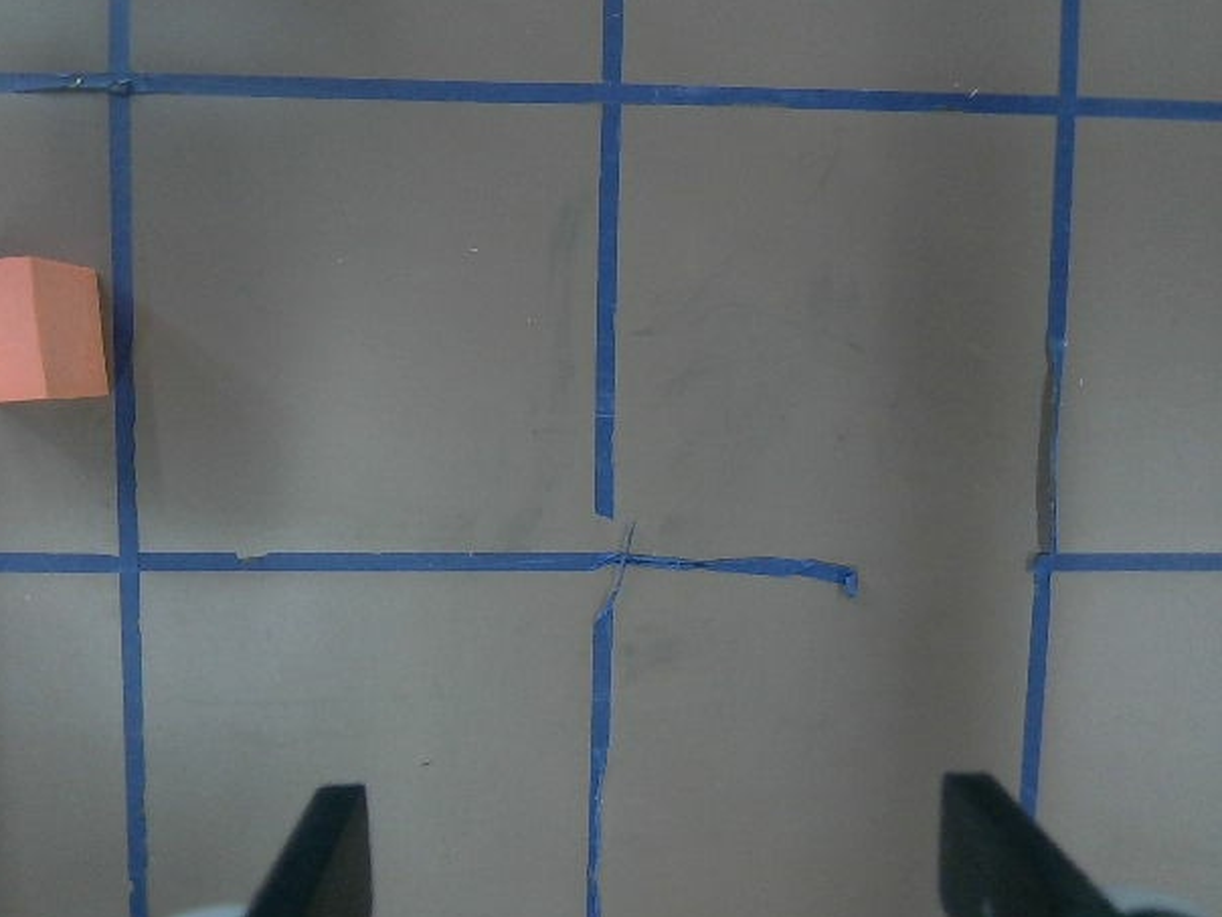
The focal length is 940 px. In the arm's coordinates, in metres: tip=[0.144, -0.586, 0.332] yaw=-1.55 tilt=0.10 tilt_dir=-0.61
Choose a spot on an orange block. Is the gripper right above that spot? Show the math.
Orange block: at (15, 326)
Where the gripper would land: (573, 556)
Error right in the picture ≈ -0.245 m
Error up in the picture ≈ 0.117 m
Picture right, in the arm's axes = (cos(yaw), sin(yaw)) = (cos(-1.55), sin(-1.55)) = (0.021, -1.000)
Picture up, in the arm's axes = (-sin(yaw), cos(yaw)) = (1.000, 0.021)
Move = error right * picture right + error up * picture up = -0.245 * (0.021, -1.000) + 0.117 * (1.000, 0.021) = (0.112, 0.247) m
New position = tip + move = (0.144, -0.586) + (0.112, 0.247) = (0.256, -0.339) m
Length of the move = sqrt(0.112^2 + 0.247^2) = 0.271 m
Lined up (within 0.02 m)? 0.271 >= 0.02, so no
